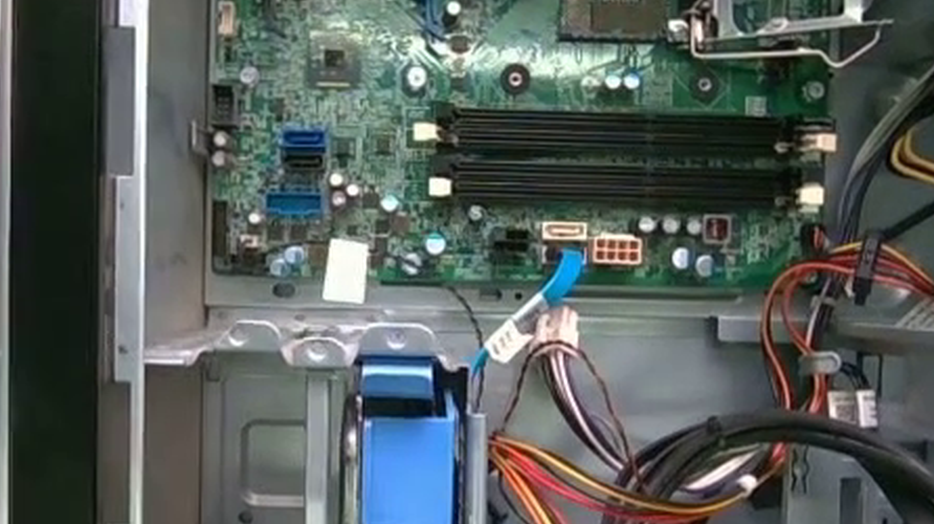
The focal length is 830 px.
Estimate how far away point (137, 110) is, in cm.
17.8
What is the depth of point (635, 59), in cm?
32.5
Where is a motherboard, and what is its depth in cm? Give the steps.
Position in the image: (491, 61)
Endpoints: (214, 30), (807, 43)
Apparent size = √((807 - 214)² + (43 - 30)²) = 593 px
Actual size ≈ 22.8 cm
Distance from the camera = focal length × actual size / apparent size = 830 × 22.8 / 593 = 31.9 cm
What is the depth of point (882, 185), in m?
0.34
